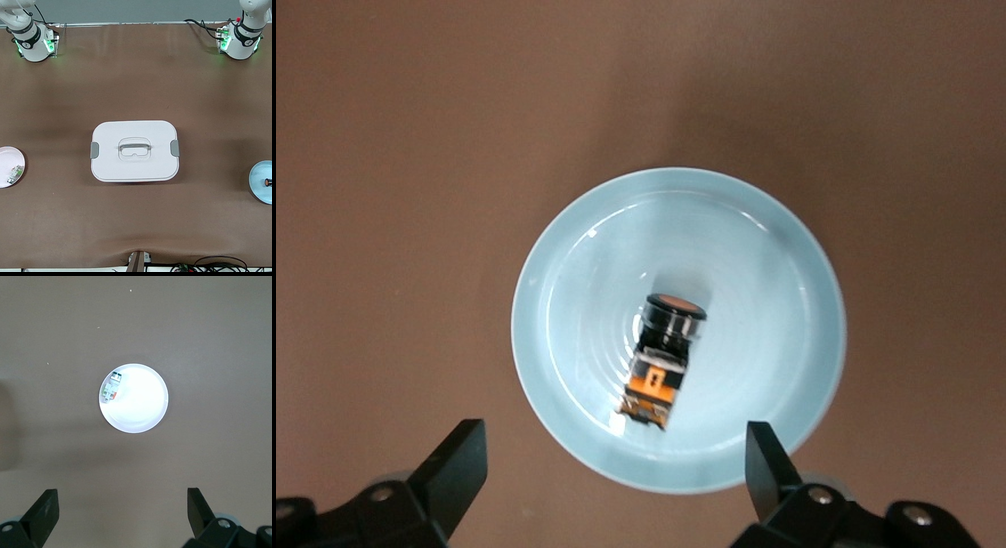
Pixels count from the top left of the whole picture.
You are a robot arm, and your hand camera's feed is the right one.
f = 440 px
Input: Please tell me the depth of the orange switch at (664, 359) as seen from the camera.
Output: 23.0 cm
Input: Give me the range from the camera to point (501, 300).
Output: 27.5 cm
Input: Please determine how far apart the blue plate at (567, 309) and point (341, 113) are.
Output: 18.5 cm
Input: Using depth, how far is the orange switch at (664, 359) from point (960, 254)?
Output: 17.6 cm
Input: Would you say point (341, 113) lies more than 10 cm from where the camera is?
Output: Yep
